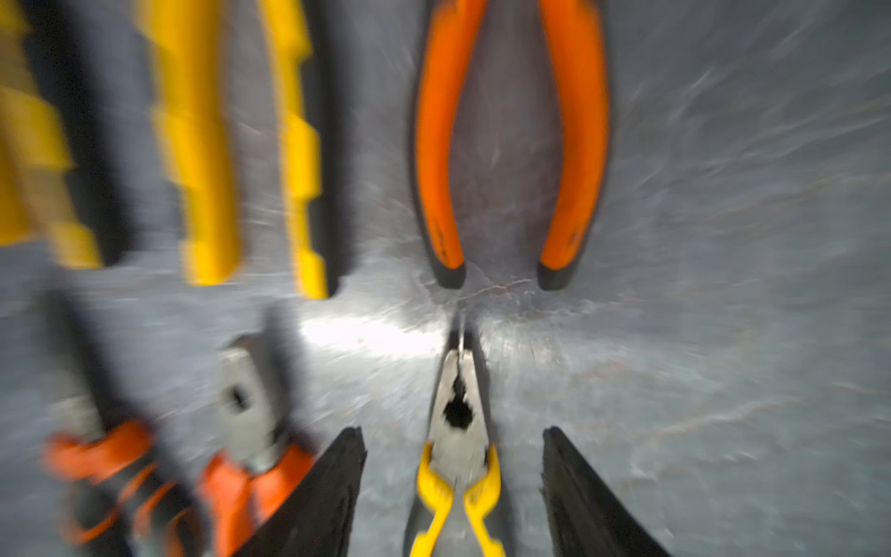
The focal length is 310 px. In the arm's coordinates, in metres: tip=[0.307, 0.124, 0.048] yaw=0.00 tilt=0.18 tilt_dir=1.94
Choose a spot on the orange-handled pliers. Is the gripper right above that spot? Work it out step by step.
Orange-handled pliers: pixel (443, 62)
Spot straight below the gripper: (453, 394)
Gap right in the image: about -0.003 m
Gap up in the image: about 0.101 m
Image right, in the arm's axes = (cos(yaw), sin(yaw)) = (cos(0.00), sin(0.00)) = (1.000, 0.000)
Image up, in the arm's axes = (-sin(yaw), cos(yaw)) = (0.000, 1.000)
Move = gap right * image right + gap up * image up = -0.003 * (1.000, 0.000) + 0.101 * (0.000, 1.000) = (-0.003, 0.101) m
Target = tip + move = (0.307, 0.124) + (-0.003, 0.101) = (0.304, 0.225) m
Length of the move = sqrt((-0.003)^2 + 0.101^2) = 0.101 m
Lined up (within 0.02 m)? 0.101 >= 0.02, so no
